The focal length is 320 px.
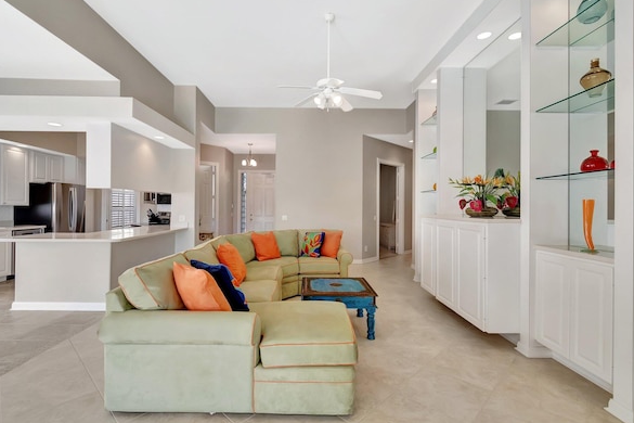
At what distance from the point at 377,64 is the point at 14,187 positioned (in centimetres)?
647

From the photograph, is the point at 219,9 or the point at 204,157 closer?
the point at 219,9

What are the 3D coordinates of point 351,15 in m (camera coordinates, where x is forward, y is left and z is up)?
(3.39, -0.37, 2.11)

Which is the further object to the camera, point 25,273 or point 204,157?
point 204,157

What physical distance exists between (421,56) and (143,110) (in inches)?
147

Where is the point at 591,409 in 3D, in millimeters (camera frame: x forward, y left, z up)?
(2057, -1717, -1241)

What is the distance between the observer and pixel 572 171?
2.73 m

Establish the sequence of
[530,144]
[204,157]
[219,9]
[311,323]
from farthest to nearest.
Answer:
[204,157] → [219,9] → [530,144] → [311,323]

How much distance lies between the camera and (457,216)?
3693mm

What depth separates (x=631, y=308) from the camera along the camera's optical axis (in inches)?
74.7

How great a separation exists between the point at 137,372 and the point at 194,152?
428 centimetres

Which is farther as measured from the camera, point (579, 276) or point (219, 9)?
point (219, 9)

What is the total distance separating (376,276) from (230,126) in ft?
13.7

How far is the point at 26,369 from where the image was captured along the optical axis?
240cm

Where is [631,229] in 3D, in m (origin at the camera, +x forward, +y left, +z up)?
(1.91, -1.84, -0.10)

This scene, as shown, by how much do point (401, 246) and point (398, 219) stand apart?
70 centimetres

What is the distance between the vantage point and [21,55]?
3.11 metres

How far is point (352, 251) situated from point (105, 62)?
512 cm

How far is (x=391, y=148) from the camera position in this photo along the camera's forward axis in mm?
7755

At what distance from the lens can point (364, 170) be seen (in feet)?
22.1

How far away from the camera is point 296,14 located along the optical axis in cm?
334

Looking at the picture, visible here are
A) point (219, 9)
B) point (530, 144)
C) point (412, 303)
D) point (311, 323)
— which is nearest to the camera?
point (311, 323)

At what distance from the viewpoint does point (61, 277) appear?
12.3 feet
